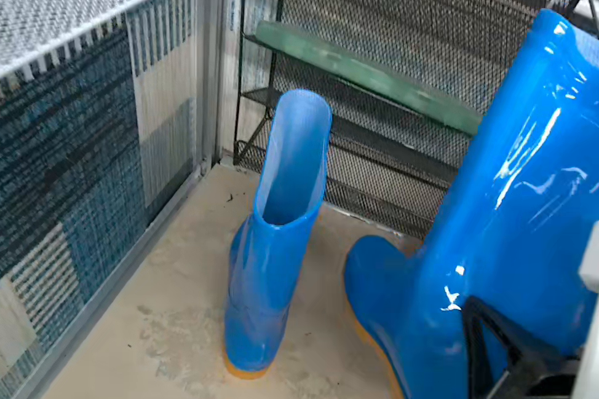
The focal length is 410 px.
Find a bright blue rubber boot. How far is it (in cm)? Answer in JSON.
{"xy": [268, 247], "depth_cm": 28.0}
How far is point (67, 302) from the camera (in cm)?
47.8
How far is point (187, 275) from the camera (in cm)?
53.6
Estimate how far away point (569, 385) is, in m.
0.201
